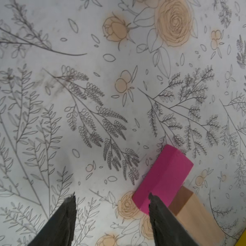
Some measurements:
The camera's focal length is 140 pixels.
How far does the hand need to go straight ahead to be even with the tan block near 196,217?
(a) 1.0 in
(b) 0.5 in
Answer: (a) 1.0 in
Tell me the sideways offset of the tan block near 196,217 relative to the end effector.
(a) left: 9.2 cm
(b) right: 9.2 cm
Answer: (b) right: 9.2 cm
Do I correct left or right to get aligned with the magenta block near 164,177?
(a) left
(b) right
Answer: (b) right
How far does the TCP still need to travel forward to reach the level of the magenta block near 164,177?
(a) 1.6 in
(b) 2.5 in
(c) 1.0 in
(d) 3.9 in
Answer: (c) 1.0 in
